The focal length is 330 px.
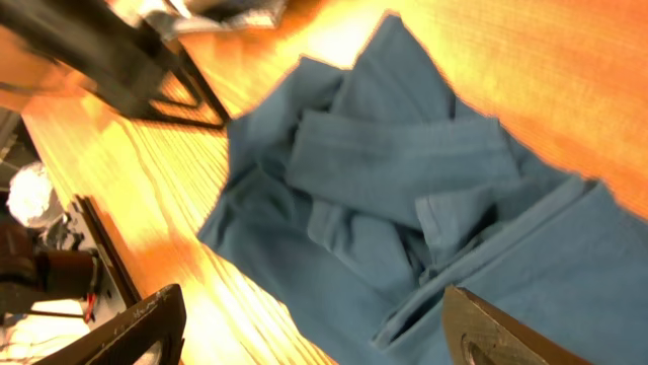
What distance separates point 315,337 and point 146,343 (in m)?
0.240

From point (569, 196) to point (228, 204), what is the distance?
29.6 centimetres

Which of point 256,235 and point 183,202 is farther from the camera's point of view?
point 183,202

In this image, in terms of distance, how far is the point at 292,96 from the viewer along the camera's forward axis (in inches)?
13.43

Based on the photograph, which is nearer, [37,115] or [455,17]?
[455,17]

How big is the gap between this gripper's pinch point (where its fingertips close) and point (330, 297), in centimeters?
20.1

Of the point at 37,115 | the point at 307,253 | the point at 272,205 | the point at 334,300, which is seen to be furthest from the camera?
the point at 37,115

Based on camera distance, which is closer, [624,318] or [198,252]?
[624,318]

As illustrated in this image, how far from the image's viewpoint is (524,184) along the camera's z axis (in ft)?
0.766

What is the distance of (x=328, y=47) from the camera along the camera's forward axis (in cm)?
36.3

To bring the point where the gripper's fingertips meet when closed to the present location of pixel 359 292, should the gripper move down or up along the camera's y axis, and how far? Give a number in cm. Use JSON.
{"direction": "down", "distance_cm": 5.7}

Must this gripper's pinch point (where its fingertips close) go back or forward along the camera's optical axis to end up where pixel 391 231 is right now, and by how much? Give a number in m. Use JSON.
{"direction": "forward", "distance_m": 0.166}

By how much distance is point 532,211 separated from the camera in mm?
211

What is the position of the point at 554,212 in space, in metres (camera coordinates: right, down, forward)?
(0.149, 0.020, 0.207)

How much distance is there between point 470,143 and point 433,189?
0.043 meters

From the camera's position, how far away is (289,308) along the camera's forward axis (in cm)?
30.4

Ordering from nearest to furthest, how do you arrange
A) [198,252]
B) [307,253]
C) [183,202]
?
[307,253]
[198,252]
[183,202]

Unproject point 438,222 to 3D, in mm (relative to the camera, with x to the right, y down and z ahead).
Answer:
(85, 30, 237)

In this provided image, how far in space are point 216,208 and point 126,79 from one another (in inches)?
6.62

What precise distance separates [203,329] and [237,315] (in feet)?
0.164

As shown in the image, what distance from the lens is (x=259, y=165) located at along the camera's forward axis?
0.347 metres

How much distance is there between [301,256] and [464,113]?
19.0cm

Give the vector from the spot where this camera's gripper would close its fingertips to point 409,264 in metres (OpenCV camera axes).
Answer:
(0.067, 0.028, 0.153)

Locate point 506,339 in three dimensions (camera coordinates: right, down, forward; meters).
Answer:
(0.038, 0.032, 0.066)

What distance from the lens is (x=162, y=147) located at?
0.458m

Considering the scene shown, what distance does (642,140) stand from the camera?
0.221m

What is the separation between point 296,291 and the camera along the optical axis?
0.302 meters
